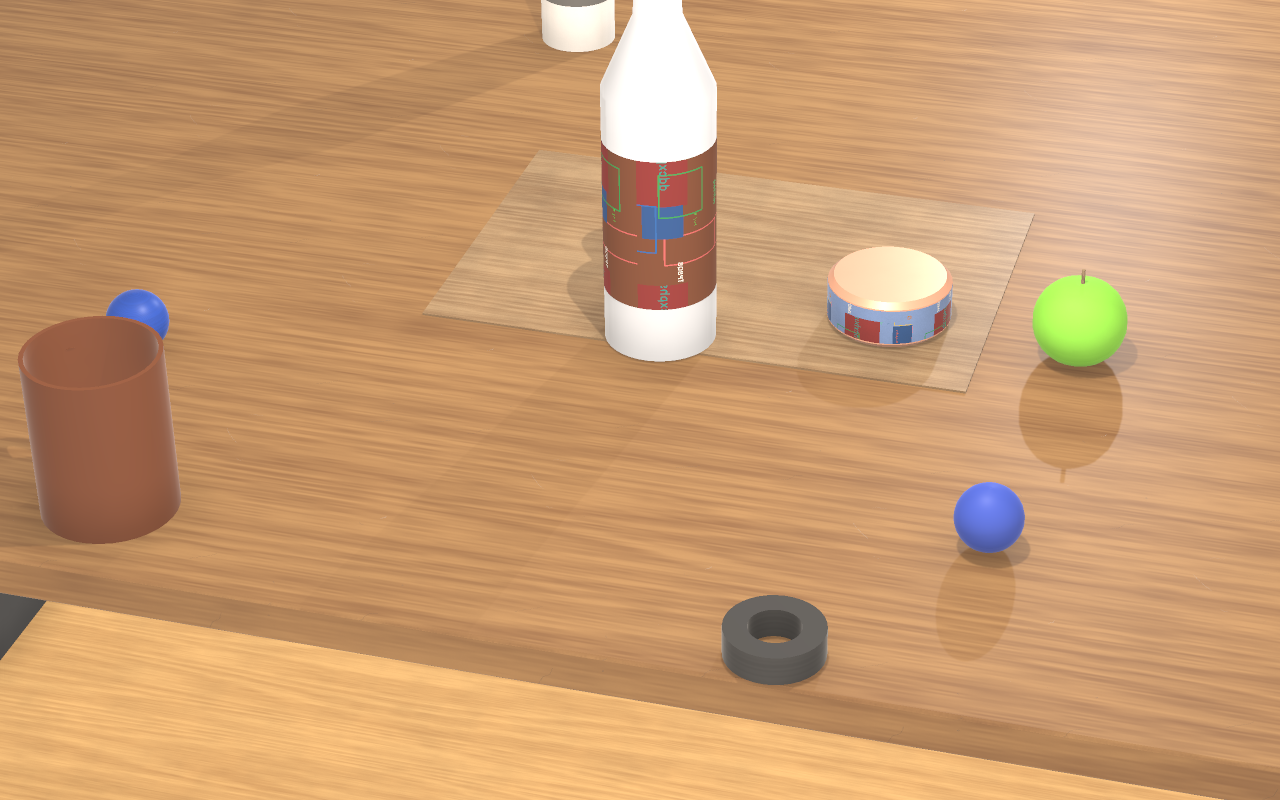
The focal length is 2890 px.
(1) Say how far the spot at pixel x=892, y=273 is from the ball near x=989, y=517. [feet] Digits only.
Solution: 1.0
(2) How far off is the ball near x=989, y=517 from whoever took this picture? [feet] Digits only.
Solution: 5.7
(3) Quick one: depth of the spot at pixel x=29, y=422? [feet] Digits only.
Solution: 5.7
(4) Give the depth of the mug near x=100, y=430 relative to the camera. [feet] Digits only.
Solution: 5.7
